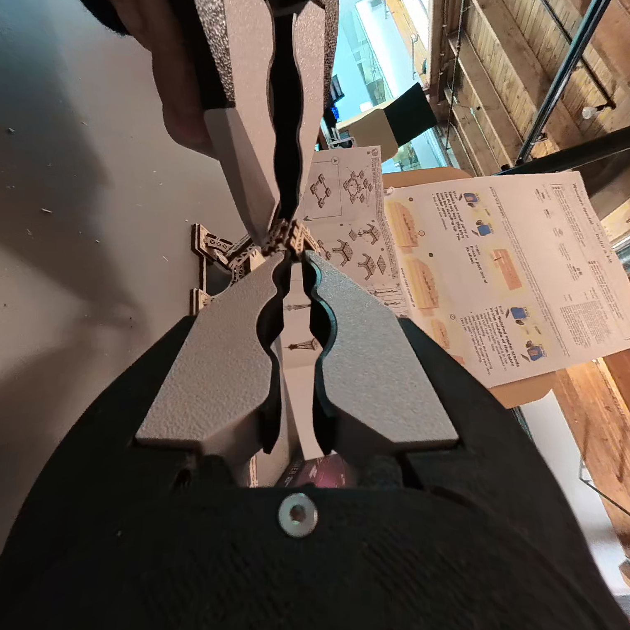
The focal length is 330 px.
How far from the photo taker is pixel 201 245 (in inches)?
9.45

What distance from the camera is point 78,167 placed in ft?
0.510

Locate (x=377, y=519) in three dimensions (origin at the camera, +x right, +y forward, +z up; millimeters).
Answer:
(9, 53, -30)

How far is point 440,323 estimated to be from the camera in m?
0.433

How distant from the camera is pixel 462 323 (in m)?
0.439

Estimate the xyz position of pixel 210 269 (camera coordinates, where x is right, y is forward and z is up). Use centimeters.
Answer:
(-8.3, 25.6, 3.7)

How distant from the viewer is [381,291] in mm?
401

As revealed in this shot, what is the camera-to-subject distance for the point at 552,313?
0.470 meters

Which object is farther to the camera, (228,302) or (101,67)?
(101,67)

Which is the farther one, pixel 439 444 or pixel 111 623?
pixel 439 444

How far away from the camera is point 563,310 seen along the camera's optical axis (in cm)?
47.7

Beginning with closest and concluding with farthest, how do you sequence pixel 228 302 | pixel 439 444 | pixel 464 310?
1. pixel 439 444
2. pixel 228 302
3. pixel 464 310

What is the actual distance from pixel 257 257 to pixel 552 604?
235mm

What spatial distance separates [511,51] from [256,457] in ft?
19.709

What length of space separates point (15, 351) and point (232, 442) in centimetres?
9.9

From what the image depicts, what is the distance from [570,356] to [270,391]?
0.512 meters

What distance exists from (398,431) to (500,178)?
565mm

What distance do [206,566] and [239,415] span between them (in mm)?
26

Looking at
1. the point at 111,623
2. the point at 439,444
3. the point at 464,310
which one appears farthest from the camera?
the point at 464,310

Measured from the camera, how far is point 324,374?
79mm

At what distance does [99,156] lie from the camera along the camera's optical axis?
0.172m

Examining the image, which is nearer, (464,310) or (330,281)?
(330,281)

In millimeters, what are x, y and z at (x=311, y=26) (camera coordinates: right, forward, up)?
(-2, 131, 123)
